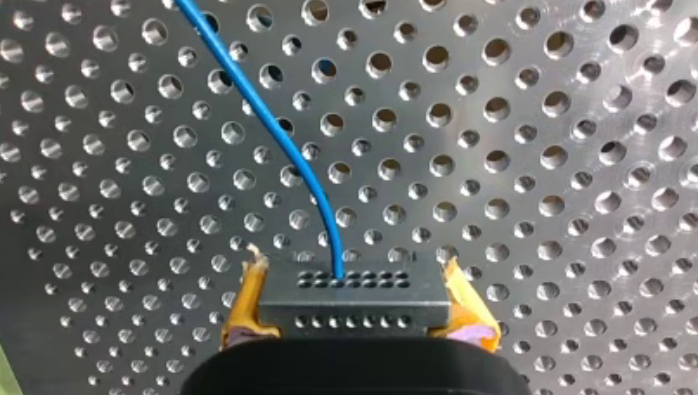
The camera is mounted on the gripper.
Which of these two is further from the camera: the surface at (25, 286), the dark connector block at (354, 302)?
The farther one is the surface at (25, 286).
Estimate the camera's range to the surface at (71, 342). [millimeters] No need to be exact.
Close to 268 millimetres.
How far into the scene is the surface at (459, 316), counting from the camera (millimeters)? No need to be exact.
114 millimetres or so.
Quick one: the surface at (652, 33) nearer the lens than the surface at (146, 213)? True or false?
true
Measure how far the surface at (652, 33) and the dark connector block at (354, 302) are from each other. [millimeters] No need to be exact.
Best guess: 139 millimetres.
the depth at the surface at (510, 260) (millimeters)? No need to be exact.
Roughly 215 millimetres.
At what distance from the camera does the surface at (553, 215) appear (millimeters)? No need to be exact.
Depth: 205 millimetres.
